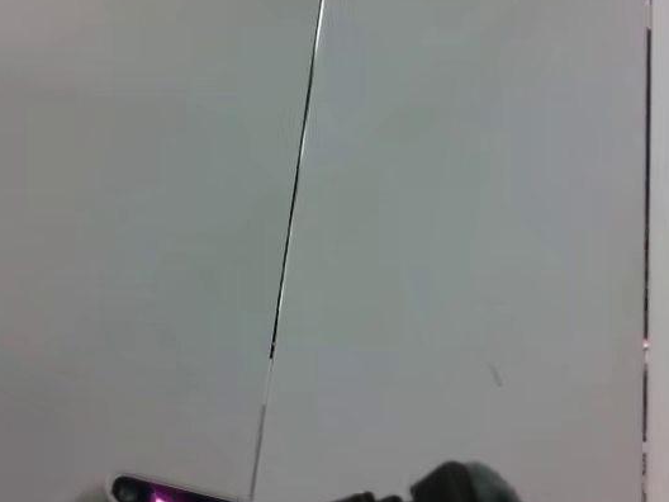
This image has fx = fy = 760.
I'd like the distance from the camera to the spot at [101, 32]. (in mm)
708 millimeters
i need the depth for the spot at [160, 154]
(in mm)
706 millimeters
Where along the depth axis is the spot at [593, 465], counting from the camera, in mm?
768 millimeters
